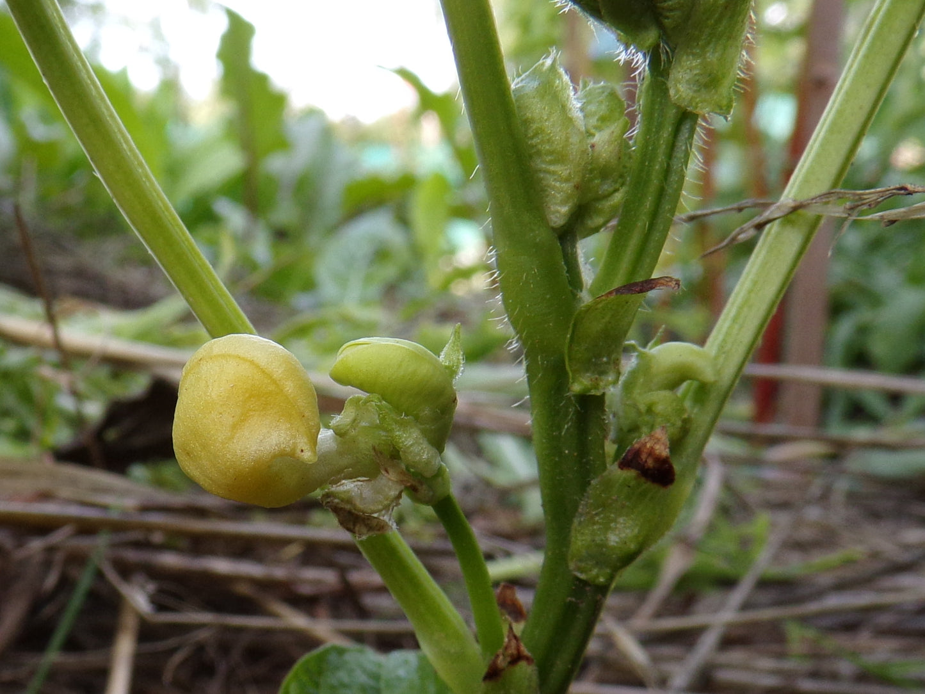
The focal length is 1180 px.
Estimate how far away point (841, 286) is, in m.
0.43
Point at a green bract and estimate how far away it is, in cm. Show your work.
Position in the image: (573, 146)
Edges: (548, 56), (595, 232)
Span in pixels = sqrt((595 - 548)^2 + (232 - 56)^2) = 182 px
Actual span ≈ 1.3 cm
Distance from the camera = focal length * actual span / span in pixels = 1180 * 1.3 / 182 = 8.4 cm
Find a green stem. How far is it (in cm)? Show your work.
Position in the image: (650, 183)
Edges: (626, 283), (669, 63)
Span in pixels = sqrt((669 - 626)^2 + (283 - 63)^2) = 224 px
Actual span ≈ 1.6 cm
Distance from the camera = focal length * actual span / span in pixels = 1180 * 1.6 / 224 = 8.4 cm
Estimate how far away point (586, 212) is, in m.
0.08
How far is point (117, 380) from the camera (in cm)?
22.4
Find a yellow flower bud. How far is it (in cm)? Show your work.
Position in the image: (247, 422)
Edges: (221, 338), (274, 505)
Span in pixels = sqrt((274 - 221)^2 + (505 - 338)^2) = 175 px
Actual span ≈ 1.1 cm
Distance from the camera = focal length * actual span / span in pixels = 1180 * 1.1 / 175 = 7.4 cm
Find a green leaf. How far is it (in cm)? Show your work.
Position in the image: (249, 96)
Edges: (230, 9), (255, 194)
Span in pixels = sqrt((255 - 230)^2 + (194 - 9)^2) = 187 px
Actual span ≈ 5.5 cm
Distance from the camera = focal length * actual span / span in pixels = 1180 * 5.5 / 187 = 34.7 cm
